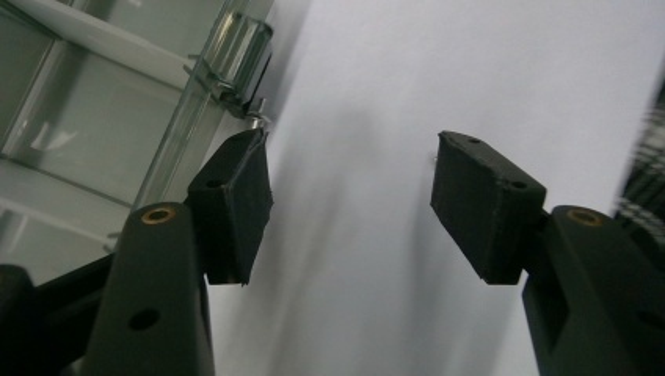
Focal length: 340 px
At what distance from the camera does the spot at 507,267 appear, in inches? 3.1 in or so.
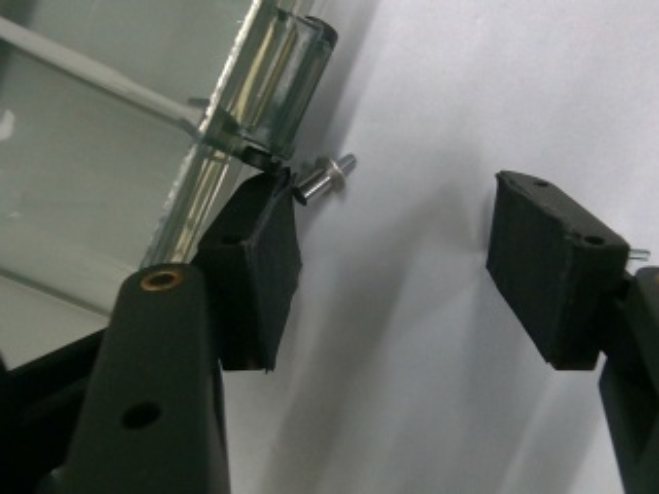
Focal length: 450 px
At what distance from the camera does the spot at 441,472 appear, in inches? 4.6 in or so.
